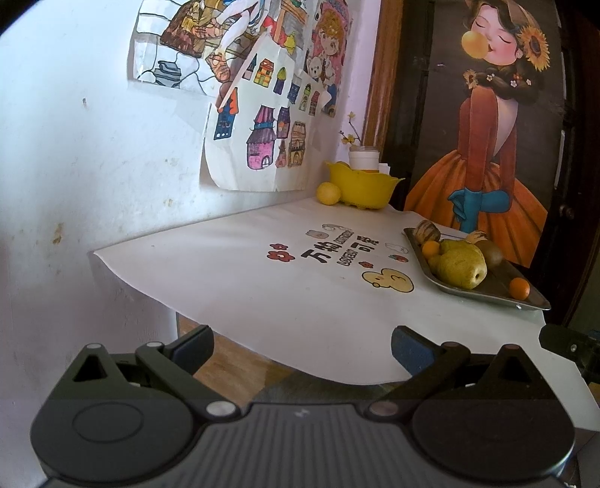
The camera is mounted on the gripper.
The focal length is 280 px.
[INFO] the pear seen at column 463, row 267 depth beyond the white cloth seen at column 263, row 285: 1.4in.
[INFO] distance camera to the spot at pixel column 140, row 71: 7.7in.
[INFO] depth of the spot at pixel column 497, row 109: 28.9in.
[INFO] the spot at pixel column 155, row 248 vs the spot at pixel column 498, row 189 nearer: The spot at pixel column 155, row 248.
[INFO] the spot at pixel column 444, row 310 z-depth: 10.1in.
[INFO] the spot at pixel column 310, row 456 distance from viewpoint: 1.6in.
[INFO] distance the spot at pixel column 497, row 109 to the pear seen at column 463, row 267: 36.1in.
